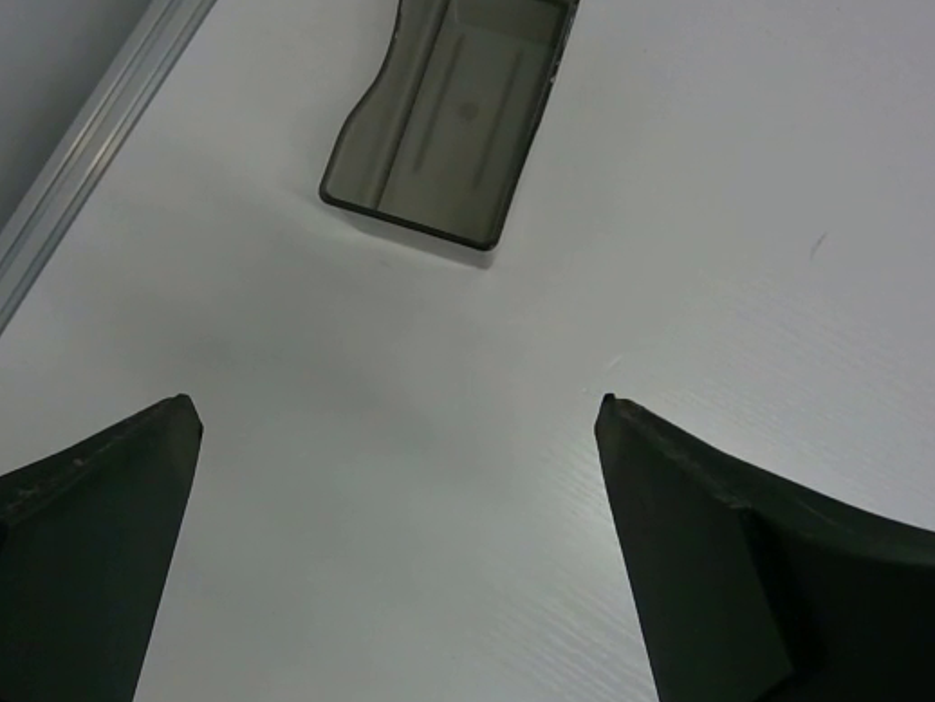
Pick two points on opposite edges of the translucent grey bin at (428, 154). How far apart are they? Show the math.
True size ≈ 8.3 cm
Edges: (395, 31), (550, 85)
Size in the image = √((550 − 395)² + (85 − 31)²) = 164 px
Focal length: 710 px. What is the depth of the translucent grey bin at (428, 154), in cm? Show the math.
Depth = focal length × true size / size in the image = 710 × 8.3 / 164 = 35.9 cm
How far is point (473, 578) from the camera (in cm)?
34.1
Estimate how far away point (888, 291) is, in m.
0.34
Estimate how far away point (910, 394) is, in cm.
33.0
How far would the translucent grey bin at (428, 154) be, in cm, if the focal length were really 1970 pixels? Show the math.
Depth = focal length × true size / size in the image = 1970 × 8.3 / 164 = 99.7 cm
